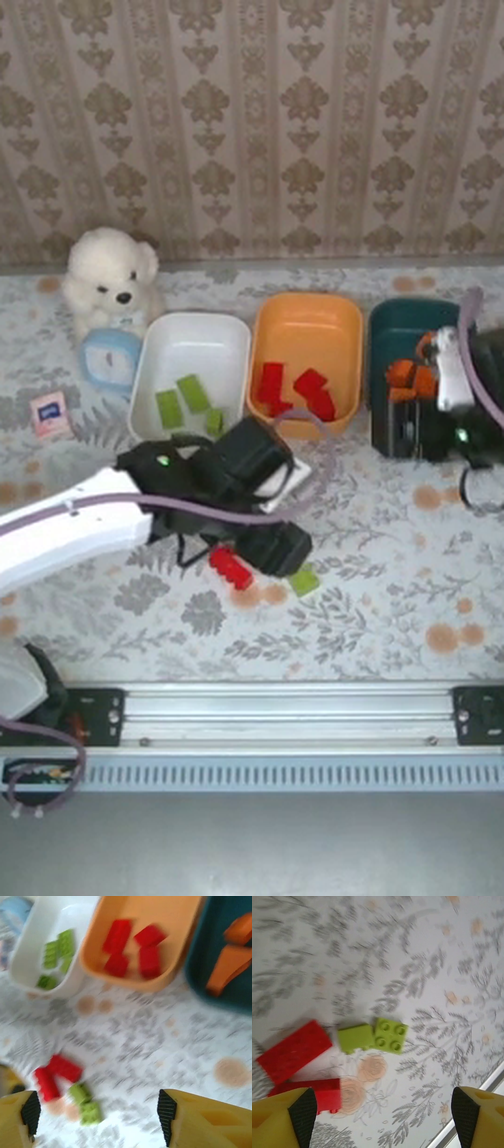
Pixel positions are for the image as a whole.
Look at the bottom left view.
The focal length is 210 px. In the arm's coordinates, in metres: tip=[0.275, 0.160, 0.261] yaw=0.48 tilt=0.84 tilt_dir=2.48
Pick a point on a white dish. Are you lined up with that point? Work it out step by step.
White dish: pixel (27, 953)
Going straight down, the gripper lands at: (167, 1088)
Gap right in the image ≈ -0.257 m
Gap up in the image ≈ 0.287 m
Image right, in the arm's axes = (cos(yaw), sin(yaw)) = (cos(0.48), sin(0.48)) = (0.887, 0.462)
Image up, in the arm's axes = (-sin(yaw), cos(yaw)) = (-0.462, 0.887)
Move = gap right × image right + gap up × image up = -0.257 × (0.887, 0.462) + 0.287 × (-0.462, 0.887) = (-0.361, 0.136) m
Target = tip + move = (0.275, 0.160) + (-0.361, 0.136) = (-0.086, 0.296) m
Length of the move = √((-0.361)² + 0.136²) = 0.386 m
Lined up (within 0.02 m)? 0.386 ≥ 0.02, so no
